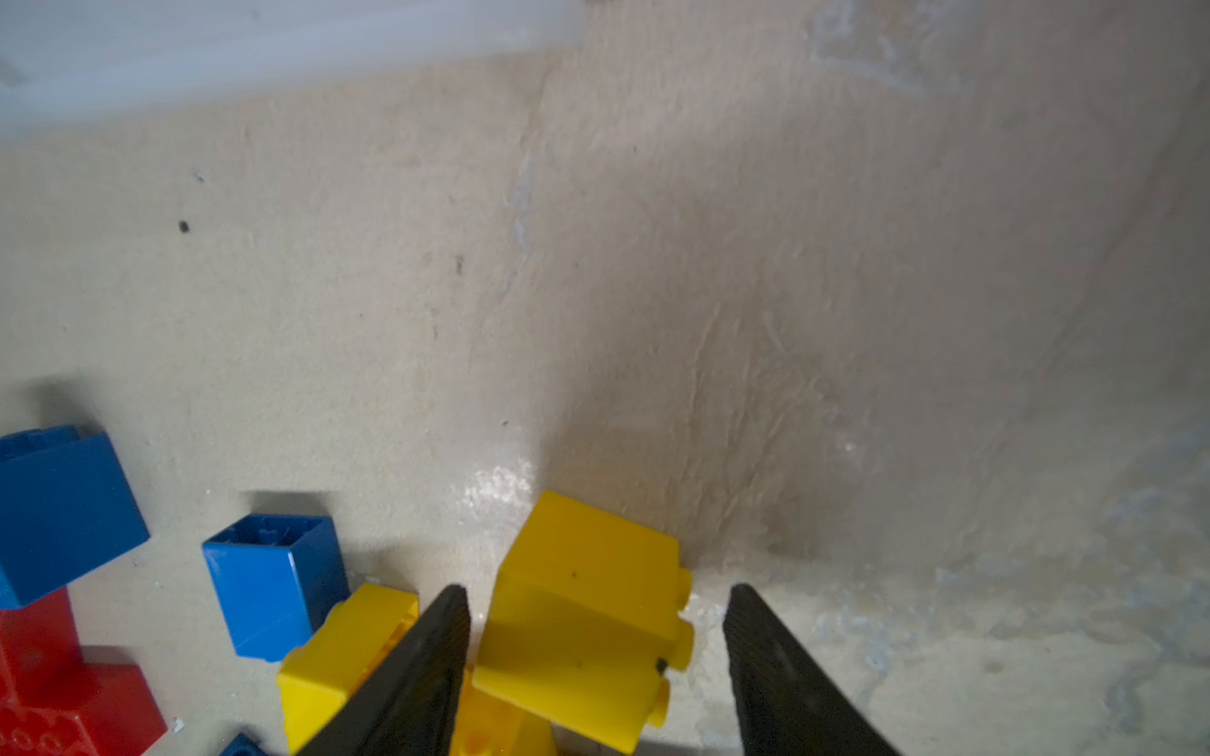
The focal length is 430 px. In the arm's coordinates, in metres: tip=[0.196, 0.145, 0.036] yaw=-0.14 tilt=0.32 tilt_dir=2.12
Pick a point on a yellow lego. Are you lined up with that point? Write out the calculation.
Yellow lego: pixel (590, 615)
Spot straight below the gripper: (593, 615)
Error right in the image ≈ 0.001 m
Error up in the image ≈ 0.006 m
Image right, in the arm's axes = (cos(yaw), sin(yaw)) = (cos(-0.14), sin(-0.14)) = (0.990, -0.140)
Image up, in the arm's axes = (-sin(yaw), cos(yaw)) = (0.140, 0.990)
Move = error right · image right + error up · image up = 0.001 · (0.990, -0.140) + 0.006 · (0.140, 0.990) = (0.002, 0.006) m
Target = tip + move = (0.196, 0.145) + (0.002, 0.006) = (0.198, 0.151) m
Length of the move = √(0.002² + 0.006²) = 0.006 m
Lined up (within 0.02 m)? 0.006 < 0.02, so yes
